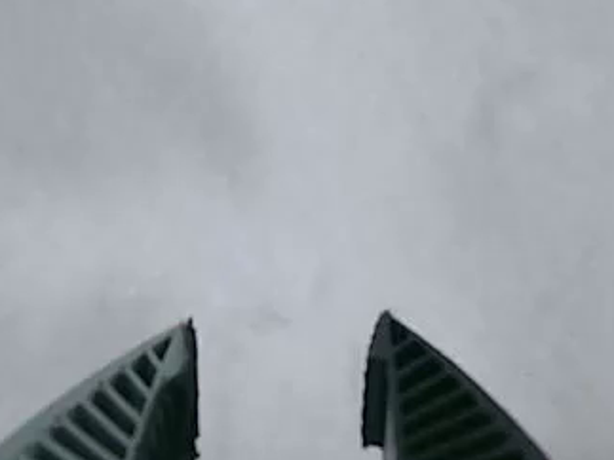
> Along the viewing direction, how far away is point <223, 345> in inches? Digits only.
6.0
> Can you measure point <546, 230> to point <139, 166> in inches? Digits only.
2.9
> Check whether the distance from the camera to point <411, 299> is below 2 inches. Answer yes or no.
No
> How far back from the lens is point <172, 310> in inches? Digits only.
5.9
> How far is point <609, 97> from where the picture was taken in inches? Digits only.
6.1
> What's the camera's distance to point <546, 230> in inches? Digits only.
6.2
